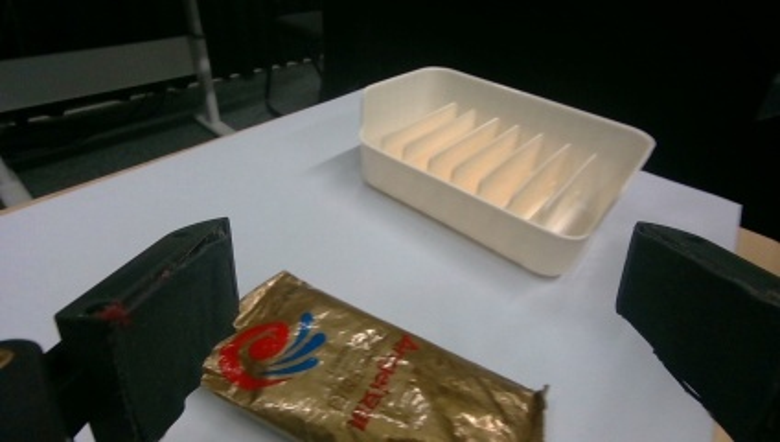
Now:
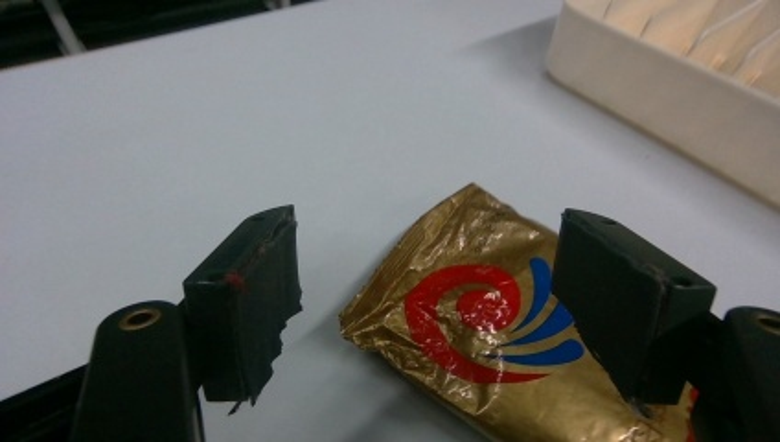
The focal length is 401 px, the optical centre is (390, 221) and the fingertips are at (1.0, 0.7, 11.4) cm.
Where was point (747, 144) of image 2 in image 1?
[473, 219]
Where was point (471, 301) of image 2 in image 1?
[259, 343]
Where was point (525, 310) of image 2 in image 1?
[288, 344]
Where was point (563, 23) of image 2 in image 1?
[363, 151]
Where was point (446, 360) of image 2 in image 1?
[237, 380]
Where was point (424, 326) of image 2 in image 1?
[228, 362]
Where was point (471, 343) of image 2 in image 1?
[253, 367]
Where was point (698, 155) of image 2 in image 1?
[456, 228]
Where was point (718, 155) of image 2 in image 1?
[464, 227]
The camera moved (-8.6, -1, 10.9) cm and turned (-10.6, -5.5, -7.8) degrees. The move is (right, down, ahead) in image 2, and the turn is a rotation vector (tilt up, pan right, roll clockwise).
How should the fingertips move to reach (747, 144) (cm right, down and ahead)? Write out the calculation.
Same point in image 1: (473, 219)
Lens distortion: small
With the camera's turn undone = (473, 219) rotated by (10.6, 5.5, 7.8) degrees = (520, 158)
Parallax in x = 520 − 747 = -227 px
Pixels from centre = 520 − 390 = 130 px
Depth = (focal length × move right − pixels from centre × move ahead) / parallax = (401 × (-8.6) − 130 × 10.9) / (-227) = (-3448.6 − 1417) / (-227) = -4865.6 / (-227) = 21.4 cm
Right of the camera ≈ 19.3 cm
Down from the camera ≈ -4.2 cm
Offset = (right, down, depth) − fingertips = (19.3, -4.2, 21.4) − (1.0, 0.7, 11.4) = (18.3, -4.9, 10.0) cm
Between the fingers? no
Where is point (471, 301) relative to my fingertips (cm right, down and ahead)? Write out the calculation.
Same point in image 1: (259, 343)
Lens distortion: small
With the camera's turn undone = (259, 343) rotated by (10.6, 5.5, 7.8) degrees = (295, 248)
Parallax in x = 295 − 471 = -176 px
Pixels from centre = 295 − 390 = -95 px
Depth = (focal length × move right − pixels from centre × move ahead) / parallax = (401 × (-8.6) − (-95) × 10.9) / (-176) = (-3448.6 − (-1035.5)) / (-176) = -2413.1 / (-176) = 13.7 cm
Right of the camera = (x − centre x) × depth / focal length = (471 − 390) × 13.7 / 401 = 2.8 cm
Down from the camera = (y − centre y) × depth / focal length = (301 − 221) × 13.7 / 401 = 2.7 cm
Offset = (right, down, depth) − fingertips = (2.8, 2.7, 13.7) − (1.0, 0.7, 11.4) = (1.8, 2.0, 2.3) cm
Between the fingers? no
